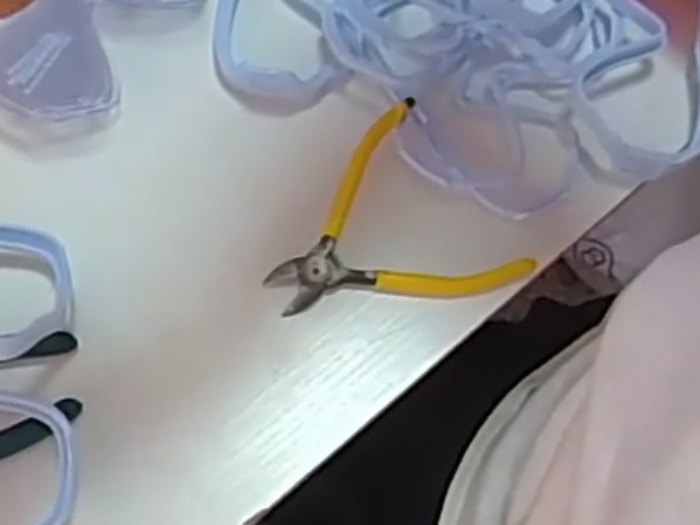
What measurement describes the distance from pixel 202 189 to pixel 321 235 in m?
0.068

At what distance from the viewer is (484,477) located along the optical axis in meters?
0.534

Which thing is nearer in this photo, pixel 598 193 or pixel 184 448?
pixel 184 448

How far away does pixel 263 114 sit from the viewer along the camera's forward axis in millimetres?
538

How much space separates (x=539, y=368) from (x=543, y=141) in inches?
4.96

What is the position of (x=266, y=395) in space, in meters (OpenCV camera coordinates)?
(-0.040, 0.063, 0.484)

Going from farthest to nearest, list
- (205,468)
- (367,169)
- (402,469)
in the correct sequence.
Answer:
(402,469) > (367,169) > (205,468)

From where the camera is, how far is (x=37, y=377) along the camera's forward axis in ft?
1.555

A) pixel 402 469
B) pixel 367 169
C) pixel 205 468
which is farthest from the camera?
pixel 402 469

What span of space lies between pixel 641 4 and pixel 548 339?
0.194 m

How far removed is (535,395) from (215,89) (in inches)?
9.34

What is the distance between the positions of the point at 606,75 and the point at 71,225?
0.294m

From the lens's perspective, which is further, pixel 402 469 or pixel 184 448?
pixel 402 469

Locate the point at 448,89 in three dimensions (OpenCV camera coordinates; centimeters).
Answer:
(5.2, -9.2, 54.9)

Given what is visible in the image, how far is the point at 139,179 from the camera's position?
1.706 ft

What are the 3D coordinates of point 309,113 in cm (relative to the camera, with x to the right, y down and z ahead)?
(-2.1, -7.9, 53.9)

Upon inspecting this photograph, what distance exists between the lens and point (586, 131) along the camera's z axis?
0.550 meters

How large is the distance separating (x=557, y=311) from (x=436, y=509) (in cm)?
15.1

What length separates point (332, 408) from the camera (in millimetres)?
484

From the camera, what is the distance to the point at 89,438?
46.4cm

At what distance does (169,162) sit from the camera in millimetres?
526

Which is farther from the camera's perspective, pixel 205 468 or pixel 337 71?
pixel 337 71

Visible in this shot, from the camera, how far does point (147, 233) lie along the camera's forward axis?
0.506 metres
